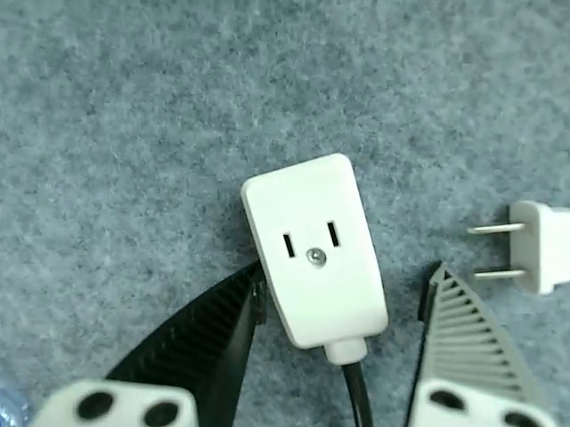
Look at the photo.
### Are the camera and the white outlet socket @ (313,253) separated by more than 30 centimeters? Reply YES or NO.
NO.

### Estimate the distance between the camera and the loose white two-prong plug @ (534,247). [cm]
~11.3 centimeters.

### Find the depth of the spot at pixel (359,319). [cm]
~11.4 centimeters.

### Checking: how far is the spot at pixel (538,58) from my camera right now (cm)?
~11.4 centimeters.

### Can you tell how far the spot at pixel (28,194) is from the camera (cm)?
~13.9 centimeters.

